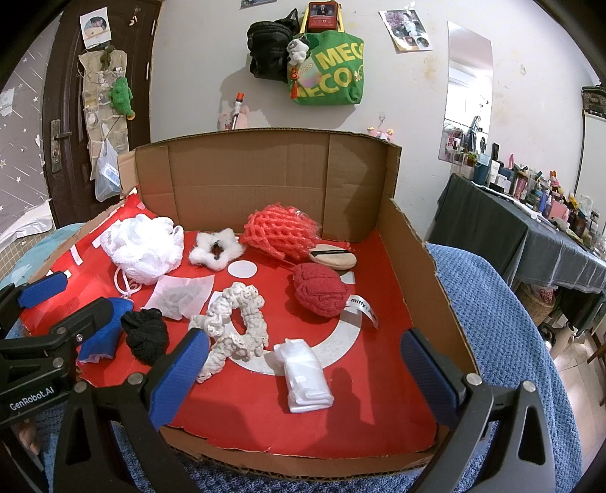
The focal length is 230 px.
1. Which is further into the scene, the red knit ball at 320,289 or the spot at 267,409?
the red knit ball at 320,289
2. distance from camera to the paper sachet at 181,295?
18.4 cm
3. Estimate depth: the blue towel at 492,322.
18.7 cm
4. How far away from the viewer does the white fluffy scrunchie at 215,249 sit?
26.0 cm
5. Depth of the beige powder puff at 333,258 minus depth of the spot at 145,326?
10.2 cm
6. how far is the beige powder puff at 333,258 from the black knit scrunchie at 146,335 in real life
18.3 cm
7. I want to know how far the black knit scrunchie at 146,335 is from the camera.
12.9 cm
